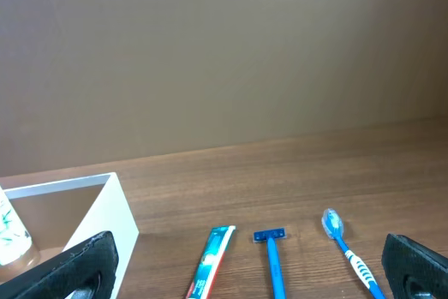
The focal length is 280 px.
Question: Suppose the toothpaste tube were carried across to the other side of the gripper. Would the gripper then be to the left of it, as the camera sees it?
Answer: Yes.

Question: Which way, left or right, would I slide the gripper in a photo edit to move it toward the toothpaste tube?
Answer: Left.

